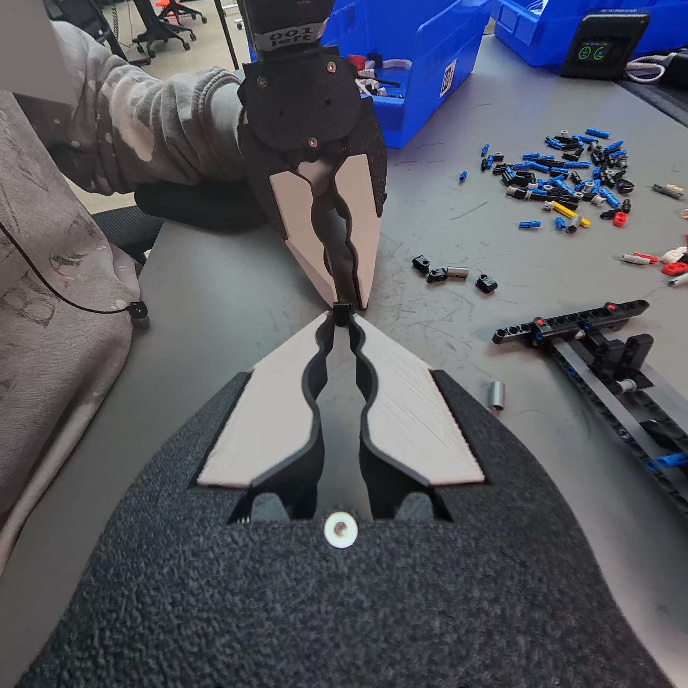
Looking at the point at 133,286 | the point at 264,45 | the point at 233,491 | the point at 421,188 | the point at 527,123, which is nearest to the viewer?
the point at 233,491

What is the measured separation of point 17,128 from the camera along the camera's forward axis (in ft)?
0.660

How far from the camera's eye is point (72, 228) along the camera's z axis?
0.231m

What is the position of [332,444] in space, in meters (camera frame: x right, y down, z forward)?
(-0.007, 0.060, 0.171)

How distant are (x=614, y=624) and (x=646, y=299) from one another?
24.8 centimetres

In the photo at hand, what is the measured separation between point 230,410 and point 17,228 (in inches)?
9.35

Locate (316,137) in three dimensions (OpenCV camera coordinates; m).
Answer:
(-0.017, -0.131, 0.183)

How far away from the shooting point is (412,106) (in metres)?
0.312

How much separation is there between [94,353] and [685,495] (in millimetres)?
334

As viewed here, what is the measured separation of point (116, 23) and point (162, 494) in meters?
5.737

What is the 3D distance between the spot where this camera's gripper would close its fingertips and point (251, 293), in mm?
123

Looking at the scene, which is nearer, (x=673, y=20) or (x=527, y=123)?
(x=527, y=123)

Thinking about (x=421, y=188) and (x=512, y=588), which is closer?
(x=512, y=588)

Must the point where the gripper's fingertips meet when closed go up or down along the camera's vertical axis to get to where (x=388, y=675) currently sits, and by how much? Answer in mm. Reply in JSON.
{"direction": "down", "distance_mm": 57}

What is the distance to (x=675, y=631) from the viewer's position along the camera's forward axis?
11.9 cm

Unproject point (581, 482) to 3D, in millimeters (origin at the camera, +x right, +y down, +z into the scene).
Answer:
(123, 72, 149)

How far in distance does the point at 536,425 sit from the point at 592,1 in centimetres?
59.1

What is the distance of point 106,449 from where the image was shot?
0.594 ft

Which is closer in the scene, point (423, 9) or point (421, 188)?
point (421, 188)

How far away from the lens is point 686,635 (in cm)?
11.8

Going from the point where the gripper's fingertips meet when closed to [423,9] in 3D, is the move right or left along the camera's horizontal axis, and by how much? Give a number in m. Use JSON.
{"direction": "right", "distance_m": 0.119}

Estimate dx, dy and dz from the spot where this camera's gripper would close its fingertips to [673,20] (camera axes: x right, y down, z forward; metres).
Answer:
(0.460, -0.438, 0.251)

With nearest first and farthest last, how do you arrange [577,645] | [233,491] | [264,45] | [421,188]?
1. [577,645]
2. [233,491]
3. [264,45]
4. [421,188]

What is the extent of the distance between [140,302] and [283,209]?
135 millimetres

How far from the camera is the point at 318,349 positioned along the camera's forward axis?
0.105 m

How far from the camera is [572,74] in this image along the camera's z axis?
40.9cm

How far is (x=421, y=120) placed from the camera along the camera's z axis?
35.8 centimetres
